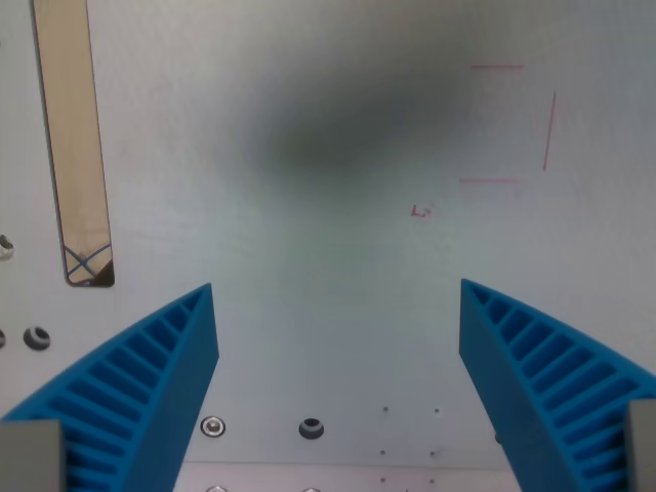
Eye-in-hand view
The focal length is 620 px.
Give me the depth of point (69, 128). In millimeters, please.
Approximately 370 mm.
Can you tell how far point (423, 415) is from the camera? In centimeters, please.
44.1 cm.
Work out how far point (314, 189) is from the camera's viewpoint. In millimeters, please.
Looks like 383 mm.
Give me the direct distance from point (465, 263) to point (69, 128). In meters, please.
Around 0.257 m.
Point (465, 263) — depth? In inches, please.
It's roughly 15.8 in from the lens.
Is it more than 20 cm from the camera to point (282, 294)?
yes
